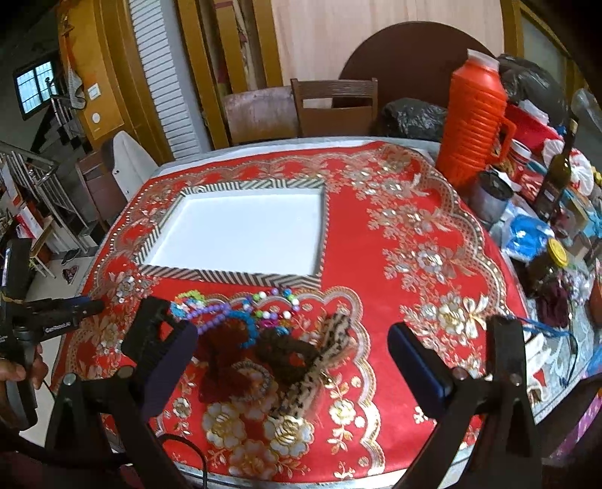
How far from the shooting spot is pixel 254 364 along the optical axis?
25.8 cm

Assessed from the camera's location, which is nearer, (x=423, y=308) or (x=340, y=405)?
(x=340, y=405)

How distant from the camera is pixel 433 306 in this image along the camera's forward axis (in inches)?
10.95

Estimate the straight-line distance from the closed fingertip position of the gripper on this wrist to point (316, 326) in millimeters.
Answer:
170

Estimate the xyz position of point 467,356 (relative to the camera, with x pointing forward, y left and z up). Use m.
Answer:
(0.221, -0.238, -0.133)

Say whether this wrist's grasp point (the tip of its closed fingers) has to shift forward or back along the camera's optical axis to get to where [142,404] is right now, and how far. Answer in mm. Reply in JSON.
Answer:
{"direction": "back", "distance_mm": 74}

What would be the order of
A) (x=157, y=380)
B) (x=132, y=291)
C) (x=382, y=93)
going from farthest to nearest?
(x=382, y=93)
(x=132, y=291)
(x=157, y=380)

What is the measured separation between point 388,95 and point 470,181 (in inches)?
30.12

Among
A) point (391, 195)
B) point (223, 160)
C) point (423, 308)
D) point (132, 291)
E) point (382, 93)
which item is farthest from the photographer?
point (382, 93)

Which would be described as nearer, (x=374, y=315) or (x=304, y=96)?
(x=374, y=315)

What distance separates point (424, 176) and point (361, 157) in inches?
7.45

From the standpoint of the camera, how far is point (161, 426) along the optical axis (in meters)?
0.205

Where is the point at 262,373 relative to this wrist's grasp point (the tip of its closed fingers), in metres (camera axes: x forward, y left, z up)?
(0.122, 0.036, -0.103)

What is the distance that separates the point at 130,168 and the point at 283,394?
1.140 m

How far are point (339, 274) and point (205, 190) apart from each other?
355 millimetres

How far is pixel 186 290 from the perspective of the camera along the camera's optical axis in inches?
13.58

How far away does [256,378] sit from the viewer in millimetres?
248

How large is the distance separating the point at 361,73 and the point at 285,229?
41.36 inches

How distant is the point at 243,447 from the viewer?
193 mm

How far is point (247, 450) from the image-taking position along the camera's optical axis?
19.1 cm

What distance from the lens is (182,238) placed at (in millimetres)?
424

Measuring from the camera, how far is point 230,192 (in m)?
0.484

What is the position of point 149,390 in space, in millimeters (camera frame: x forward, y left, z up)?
(60, 50, -48)

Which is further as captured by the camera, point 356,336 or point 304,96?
point 304,96

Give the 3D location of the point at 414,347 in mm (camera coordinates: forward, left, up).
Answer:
(82, -52, -38)

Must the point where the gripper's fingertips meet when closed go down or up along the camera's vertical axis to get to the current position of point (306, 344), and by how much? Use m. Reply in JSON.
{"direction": "down", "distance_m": 0.065}

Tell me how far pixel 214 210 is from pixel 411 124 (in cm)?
79.0
